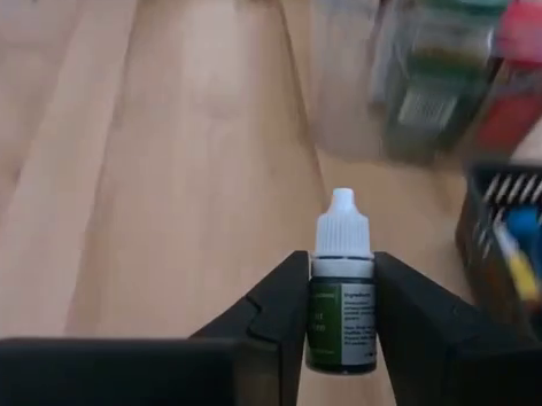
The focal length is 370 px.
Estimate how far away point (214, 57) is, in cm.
31.2
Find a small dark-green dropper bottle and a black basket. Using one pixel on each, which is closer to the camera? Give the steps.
Small dark-green dropper bottle: pixel (342, 294), depth ≈ 9.1 cm
Black basket: pixel (487, 227), depth ≈ 17.3 cm
Comparison: 9.1 < 17.3
Answer: small dark-green dropper bottle
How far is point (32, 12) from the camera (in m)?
0.332
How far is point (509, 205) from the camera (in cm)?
20.6
